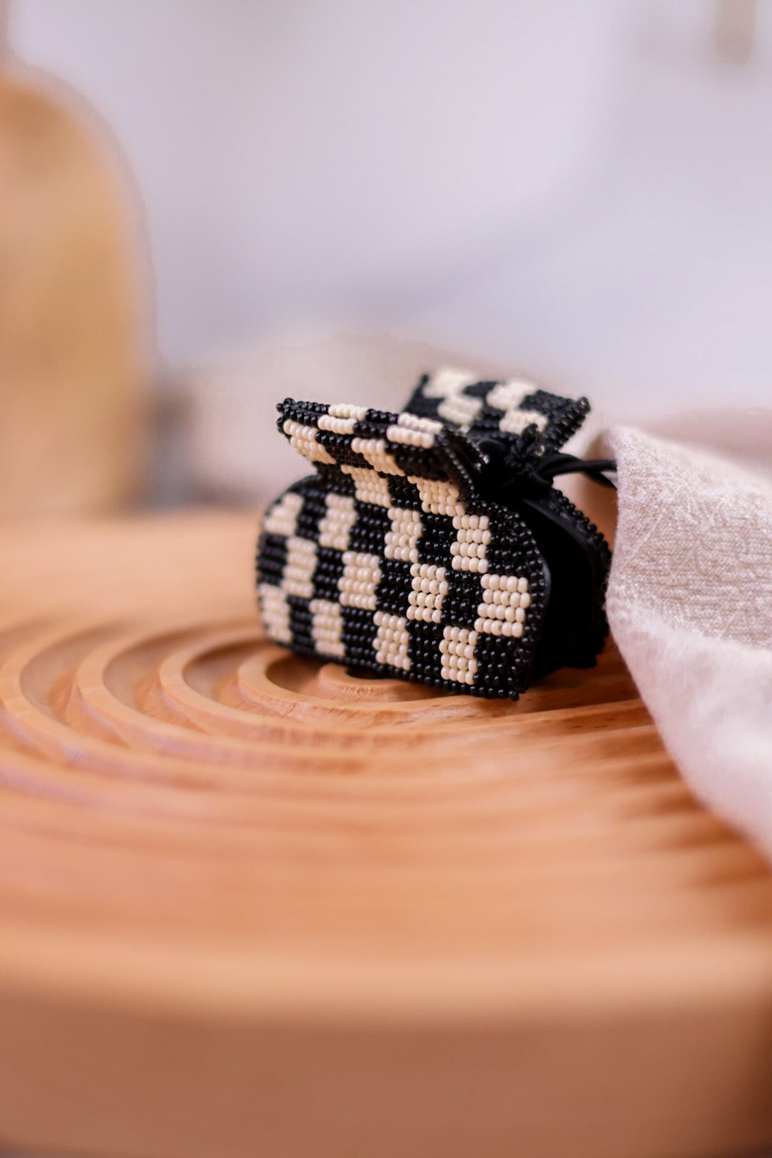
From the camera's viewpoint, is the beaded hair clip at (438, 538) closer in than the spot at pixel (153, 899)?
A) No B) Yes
A
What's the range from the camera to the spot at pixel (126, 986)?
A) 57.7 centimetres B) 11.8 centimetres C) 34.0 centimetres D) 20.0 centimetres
D
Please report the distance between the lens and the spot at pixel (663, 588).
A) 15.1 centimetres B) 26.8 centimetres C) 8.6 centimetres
B
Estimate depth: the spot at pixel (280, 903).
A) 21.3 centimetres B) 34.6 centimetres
A
